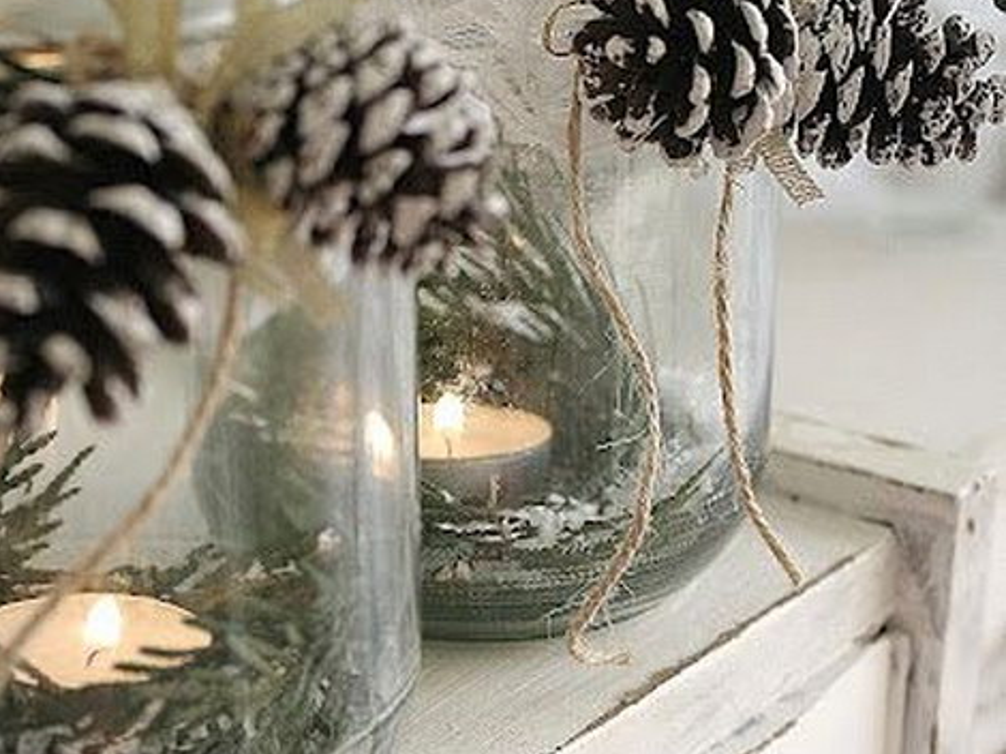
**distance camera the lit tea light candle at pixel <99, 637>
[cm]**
58.4

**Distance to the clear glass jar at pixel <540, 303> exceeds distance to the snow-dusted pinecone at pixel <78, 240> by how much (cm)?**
18.6

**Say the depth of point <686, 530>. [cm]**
68.6

